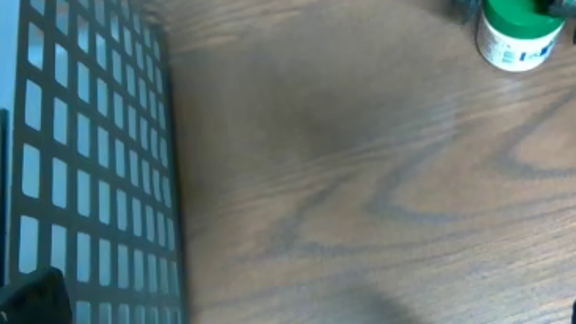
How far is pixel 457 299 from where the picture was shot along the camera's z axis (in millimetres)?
410

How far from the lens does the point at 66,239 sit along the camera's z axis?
0.271 m

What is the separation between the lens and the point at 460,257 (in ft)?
1.372

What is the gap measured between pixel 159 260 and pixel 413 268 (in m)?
0.202

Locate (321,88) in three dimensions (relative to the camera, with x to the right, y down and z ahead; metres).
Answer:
(0.033, -0.071, 0.490)

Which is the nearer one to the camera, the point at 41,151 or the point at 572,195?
the point at 41,151

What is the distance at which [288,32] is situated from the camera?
51.7 cm

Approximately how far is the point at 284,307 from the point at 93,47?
255mm

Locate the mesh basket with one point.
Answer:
[84, 228]

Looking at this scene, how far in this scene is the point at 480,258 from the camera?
0.414 meters

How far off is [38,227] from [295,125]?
0.276m

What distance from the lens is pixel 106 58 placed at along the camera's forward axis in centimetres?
36.2

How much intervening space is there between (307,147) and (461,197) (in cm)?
14.5

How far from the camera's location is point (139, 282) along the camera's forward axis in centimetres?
35.5

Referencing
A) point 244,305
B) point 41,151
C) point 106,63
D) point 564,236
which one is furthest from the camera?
point 244,305

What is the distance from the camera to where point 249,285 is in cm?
45.5

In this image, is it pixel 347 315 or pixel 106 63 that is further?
pixel 347 315

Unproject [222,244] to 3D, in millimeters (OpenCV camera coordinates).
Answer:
(-57, 73, 471)
